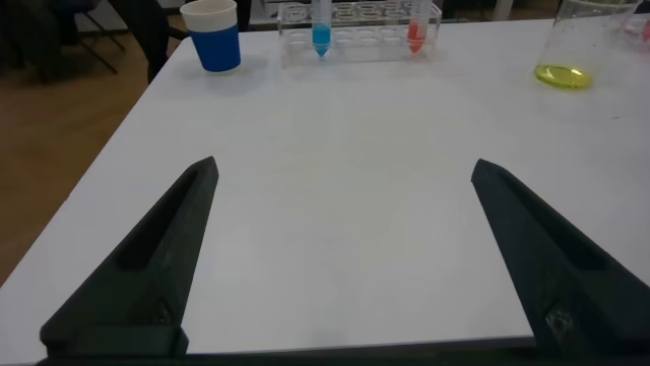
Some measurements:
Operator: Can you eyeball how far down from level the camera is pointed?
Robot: 44°.
